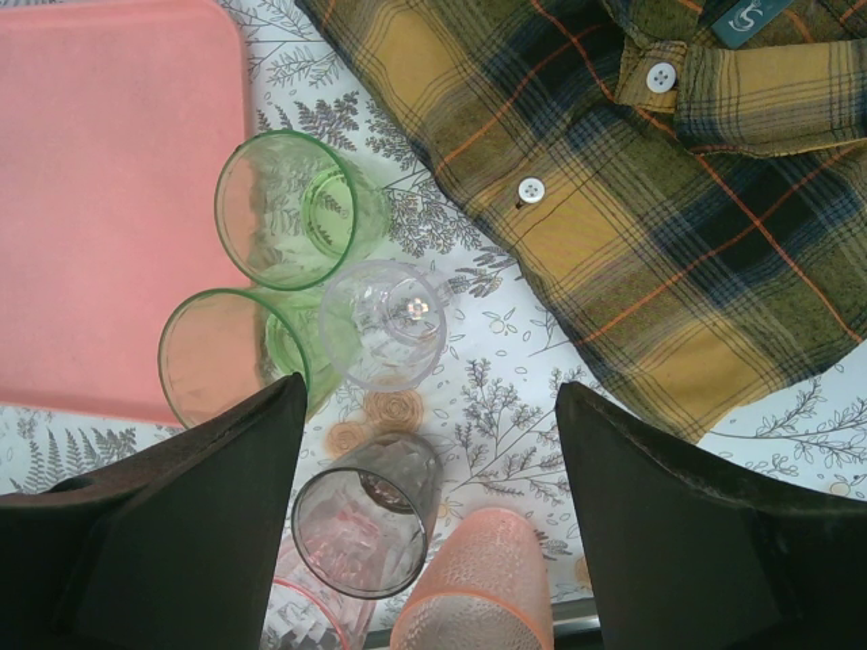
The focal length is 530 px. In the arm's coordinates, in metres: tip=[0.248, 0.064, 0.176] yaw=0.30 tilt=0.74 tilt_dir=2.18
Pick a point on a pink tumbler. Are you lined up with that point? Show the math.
Pink tumbler: pixel (474, 582)
Where the gripper would land if lowered vertically: (512, 309)
Offset right in the image: about -0.002 m
Offset up in the image: about -0.115 m
Image right, in the arm's axes = (cos(yaw), sin(yaw)) = (cos(0.30), sin(0.30)) = (0.955, 0.296)
Image up, in the arm's axes = (-sin(yaw), cos(yaw)) = (-0.296, 0.955)
Move = offset right * image right + offset up * image up = -0.002 * (0.955, 0.296) + (-0.115) * (-0.296, 0.955) = (0.032, -0.110) m
Target = tip + move = (0.248, 0.064) + (0.032, -0.110) = (0.280, -0.046) m
Distance to move = sqrt(0.032^2 + (-0.110)^2) = 0.115 m
Lined up (within 0.02 m)? 0.115 >= 0.02, so no
